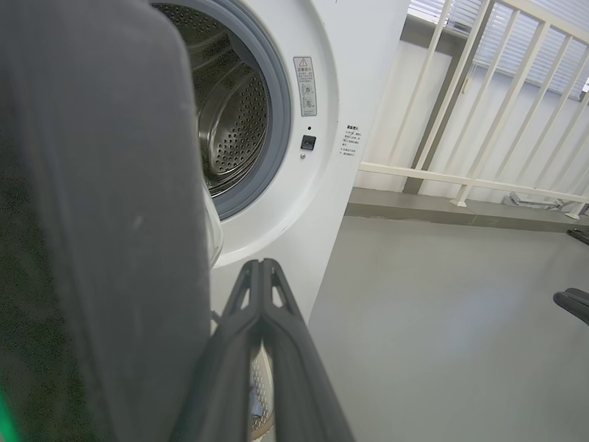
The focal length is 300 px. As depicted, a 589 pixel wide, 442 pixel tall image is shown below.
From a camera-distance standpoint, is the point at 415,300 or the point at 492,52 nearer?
the point at 415,300

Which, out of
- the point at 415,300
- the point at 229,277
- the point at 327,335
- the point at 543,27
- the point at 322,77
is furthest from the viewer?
the point at 543,27

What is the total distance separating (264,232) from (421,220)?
49.05 inches

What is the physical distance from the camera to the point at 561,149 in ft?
5.643

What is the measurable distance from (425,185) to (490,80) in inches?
22.85

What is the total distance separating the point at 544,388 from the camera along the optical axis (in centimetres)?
75.8

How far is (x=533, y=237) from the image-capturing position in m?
1.678

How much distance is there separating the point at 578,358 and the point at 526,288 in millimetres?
326

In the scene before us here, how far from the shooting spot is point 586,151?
70.19 inches

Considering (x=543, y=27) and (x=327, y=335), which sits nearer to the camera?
(x=327, y=335)

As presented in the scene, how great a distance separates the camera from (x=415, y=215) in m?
1.563

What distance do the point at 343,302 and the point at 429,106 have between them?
1.089 m

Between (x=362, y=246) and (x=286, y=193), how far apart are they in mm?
763

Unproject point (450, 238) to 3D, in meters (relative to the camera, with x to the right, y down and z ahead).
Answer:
(0.703, 0.081, 1.446)

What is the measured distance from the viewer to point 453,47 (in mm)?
1344

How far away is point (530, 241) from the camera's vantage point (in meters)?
1.620

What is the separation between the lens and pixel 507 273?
1.250 metres

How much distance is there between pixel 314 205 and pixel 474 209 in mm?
1480

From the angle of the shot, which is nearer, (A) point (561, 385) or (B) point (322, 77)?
(B) point (322, 77)

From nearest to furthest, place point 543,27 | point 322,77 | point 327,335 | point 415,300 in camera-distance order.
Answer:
point 322,77
point 327,335
point 415,300
point 543,27

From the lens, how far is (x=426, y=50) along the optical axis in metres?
1.323

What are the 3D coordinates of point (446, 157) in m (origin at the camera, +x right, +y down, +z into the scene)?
(0.770, -0.323, 1.609)

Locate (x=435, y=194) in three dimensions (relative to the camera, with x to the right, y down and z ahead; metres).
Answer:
(0.783, -0.148, 1.771)
